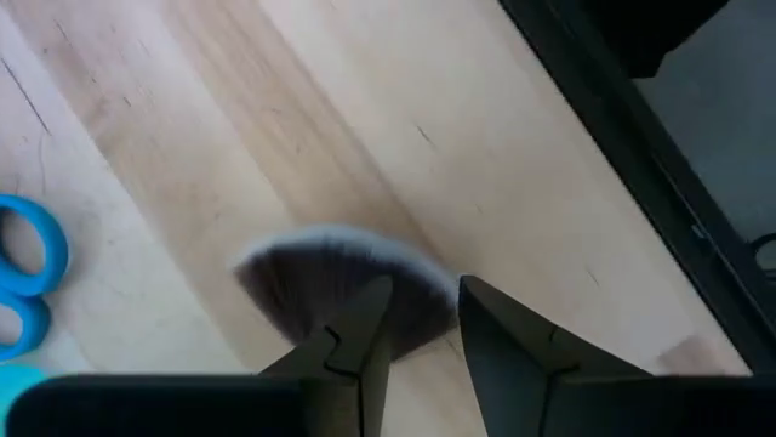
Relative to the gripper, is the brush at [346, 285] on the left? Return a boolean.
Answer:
true
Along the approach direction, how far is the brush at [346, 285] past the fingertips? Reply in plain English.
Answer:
The approach depth from the fingertips to the brush at [346, 285] is about 0.6 in.
